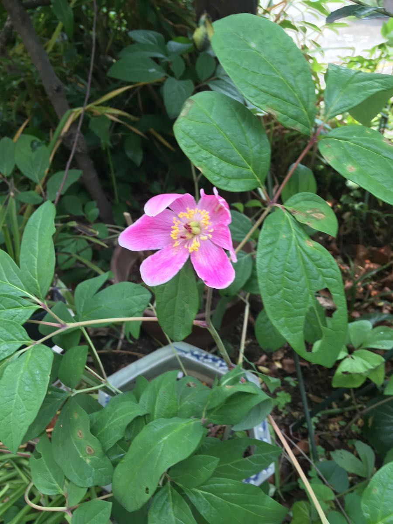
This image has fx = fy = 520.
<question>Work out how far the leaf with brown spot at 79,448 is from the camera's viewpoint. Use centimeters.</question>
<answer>40.2 cm.</answer>
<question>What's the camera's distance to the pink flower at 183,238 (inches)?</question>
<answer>16.7 in.</answer>
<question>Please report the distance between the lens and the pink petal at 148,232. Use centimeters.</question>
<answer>42.0 cm.</answer>
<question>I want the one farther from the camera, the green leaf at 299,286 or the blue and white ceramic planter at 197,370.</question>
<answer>The blue and white ceramic planter.</answer>
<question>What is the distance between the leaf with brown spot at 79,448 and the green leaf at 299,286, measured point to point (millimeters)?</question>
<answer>212 mm.</answer>
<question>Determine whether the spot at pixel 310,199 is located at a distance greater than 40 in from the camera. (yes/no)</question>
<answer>No.</answer>
